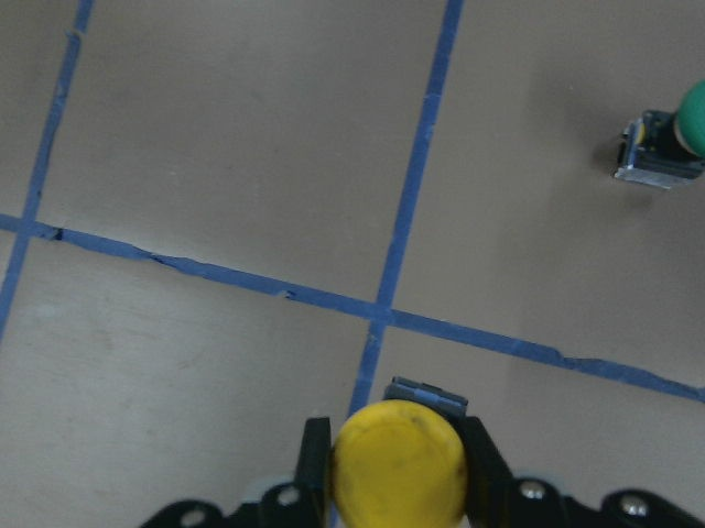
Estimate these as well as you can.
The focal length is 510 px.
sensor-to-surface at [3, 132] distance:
0.339 m
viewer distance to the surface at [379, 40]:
0.318 m
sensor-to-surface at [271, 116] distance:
0.322 m
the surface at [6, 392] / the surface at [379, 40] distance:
0.325 m
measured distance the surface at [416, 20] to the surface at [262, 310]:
0.203 m
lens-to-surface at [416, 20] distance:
0.316 m
